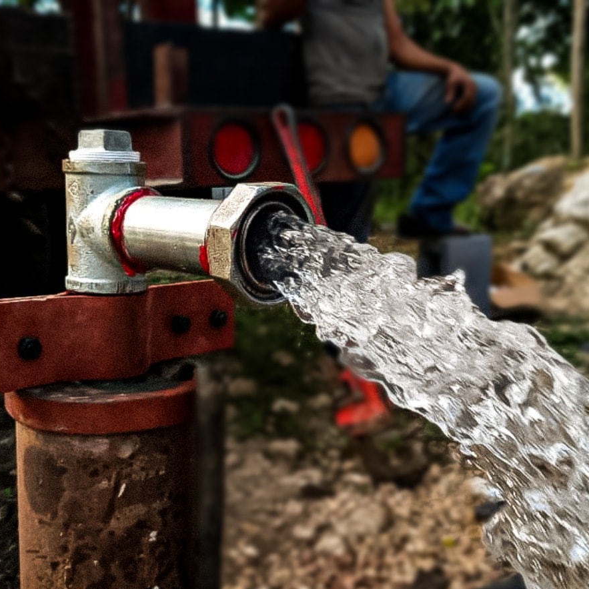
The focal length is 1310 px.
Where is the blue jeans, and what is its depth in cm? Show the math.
Position in the image: (445, 156)
Edge pixels: (351, 235), (491, 77)
Apparent size = sqrt((491 - 351)**2 + (235 - 77)**2) = 211 px
Real size ~ 71.1 cm
Depth = focal length * real size / apparent size = 1310 * 71.1 / 211 = 441.4 cm
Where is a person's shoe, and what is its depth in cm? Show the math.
Position in the image: (424, 229)
Edge pixels: (396, 226), (470, 233)
Apparent size = sqrt((470 - 396)**2 + (233 - 226)**2) = 74 px
Real size ~ 24.0 cm
Depth = focal length * real size / apparent size = 1310 * 24.0 / 74 = 424.9 cm
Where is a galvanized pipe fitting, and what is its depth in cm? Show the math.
Position in the image: (162, 225)
Edge pixels: (67, 207), (311, 221)
Apparent size = sqrt((311 - 67)**2 + (221 - 207)**2) = 244 px
Real size ~ 25.4 cm
Depth = focal length * real size / apparent size = 1310 * 25.4 / 244 = 136.4 cm
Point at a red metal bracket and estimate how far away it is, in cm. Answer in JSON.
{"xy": [66, 338], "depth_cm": 142.7}
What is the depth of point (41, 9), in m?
1.579
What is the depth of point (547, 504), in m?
1.299
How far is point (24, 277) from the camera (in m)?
1.453
